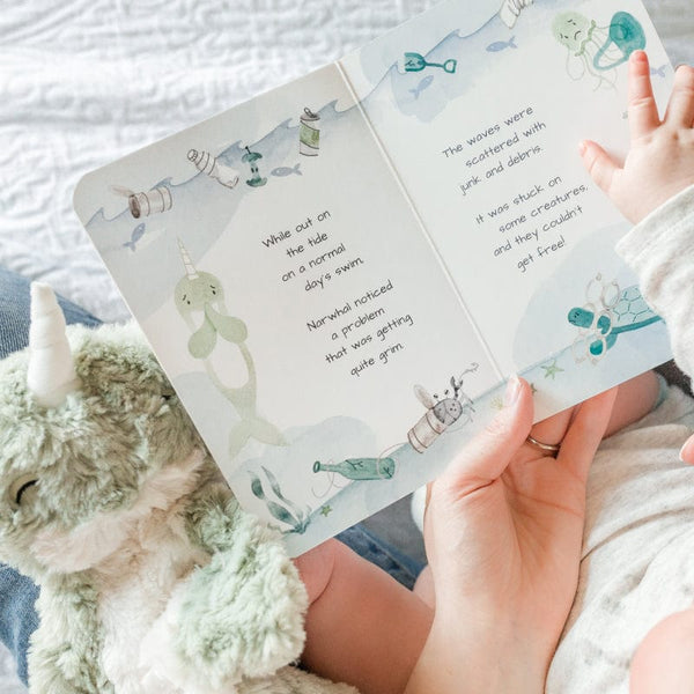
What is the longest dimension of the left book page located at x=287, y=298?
Roughly 19.3 cm at its longest.
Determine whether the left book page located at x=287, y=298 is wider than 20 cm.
nope
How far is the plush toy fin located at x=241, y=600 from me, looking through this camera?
Maybe 50.8 cm.
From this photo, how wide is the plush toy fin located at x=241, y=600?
Around 5.3 cm, I'd say.
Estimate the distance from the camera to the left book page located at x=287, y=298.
I'd estimate 54.0 cm.
